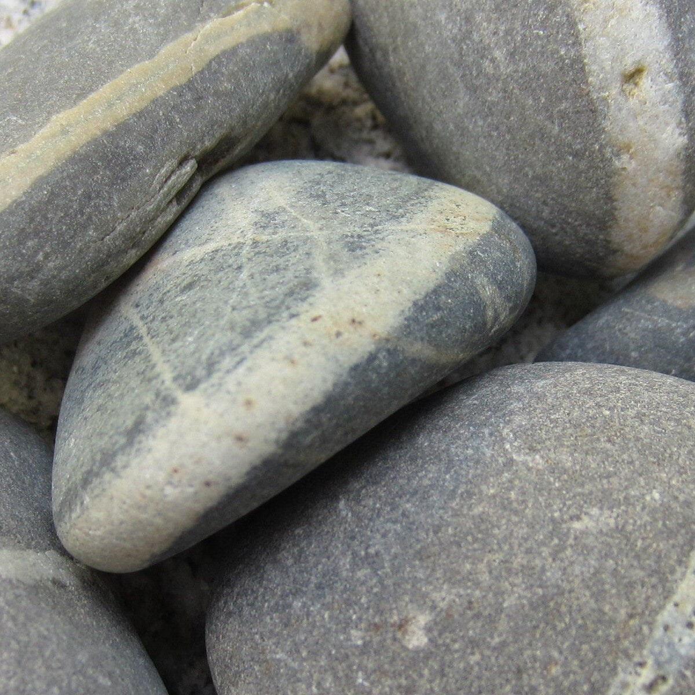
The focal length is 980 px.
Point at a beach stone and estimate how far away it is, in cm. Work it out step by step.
Pixel: (269, 346)
Edge pixels: (53, 503), (480, 200)
Size in pixels = √((480 - 53)² + (503 - 200)²) = 524 px
Actual size ≈ 6.5 cm
Distance from the camera = focal length · actual size / size in pixels = 980 · 6.5 / 524 = 12.2 cm
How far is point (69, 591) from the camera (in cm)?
12.9
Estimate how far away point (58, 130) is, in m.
0.130
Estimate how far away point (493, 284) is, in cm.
12.9
